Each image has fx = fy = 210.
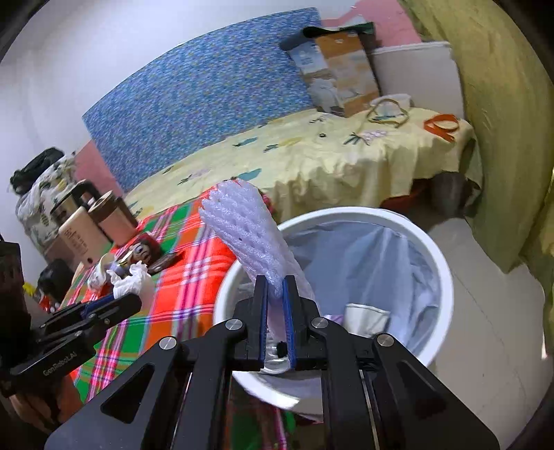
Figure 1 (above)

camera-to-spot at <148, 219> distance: 53.0 cm.
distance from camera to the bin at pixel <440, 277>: 14.4 cm.
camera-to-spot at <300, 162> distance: 63.4 cm.
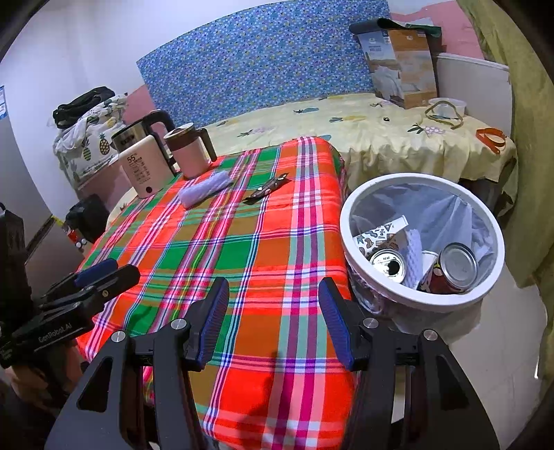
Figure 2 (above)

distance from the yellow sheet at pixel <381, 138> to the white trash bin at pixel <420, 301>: 62.1 cm.
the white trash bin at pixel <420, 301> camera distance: 15.0 cm.
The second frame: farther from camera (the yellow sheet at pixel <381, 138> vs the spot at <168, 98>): The spot at <168, 98>.
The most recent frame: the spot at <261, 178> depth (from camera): 41.6 cm.
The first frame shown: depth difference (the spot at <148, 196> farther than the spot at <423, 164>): 50.8 cm.
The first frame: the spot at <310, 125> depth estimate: 105.9 cm.
